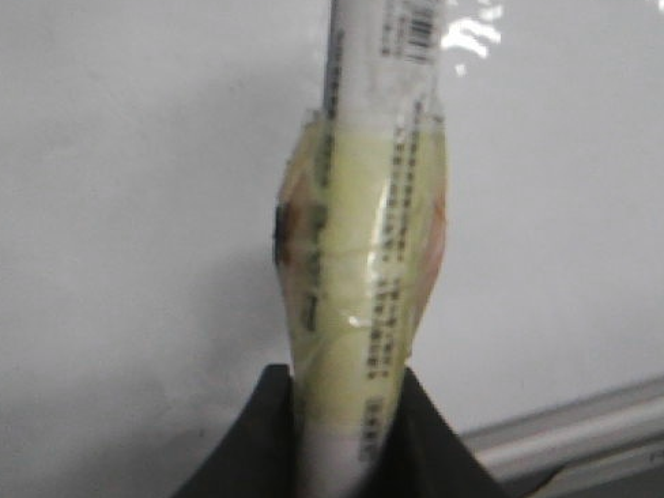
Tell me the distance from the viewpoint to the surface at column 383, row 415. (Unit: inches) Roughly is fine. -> About 4 in.
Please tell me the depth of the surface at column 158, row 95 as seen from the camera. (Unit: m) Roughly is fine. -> Somewhere near 0.17 m.
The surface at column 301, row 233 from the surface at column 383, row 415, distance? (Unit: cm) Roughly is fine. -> Looks like 3 cm.
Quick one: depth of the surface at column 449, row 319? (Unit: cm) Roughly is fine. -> It's roughly 20 cm from the lens.
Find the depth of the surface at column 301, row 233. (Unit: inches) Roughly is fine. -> Around 4 in.
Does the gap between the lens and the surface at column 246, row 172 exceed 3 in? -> Yes
